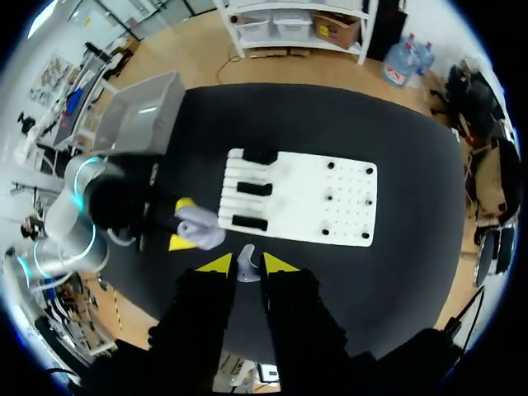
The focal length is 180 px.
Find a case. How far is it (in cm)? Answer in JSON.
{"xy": [200, 228], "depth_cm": 17.5}
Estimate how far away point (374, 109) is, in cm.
29.3
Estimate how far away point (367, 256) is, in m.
0.262
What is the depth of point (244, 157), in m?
0.309
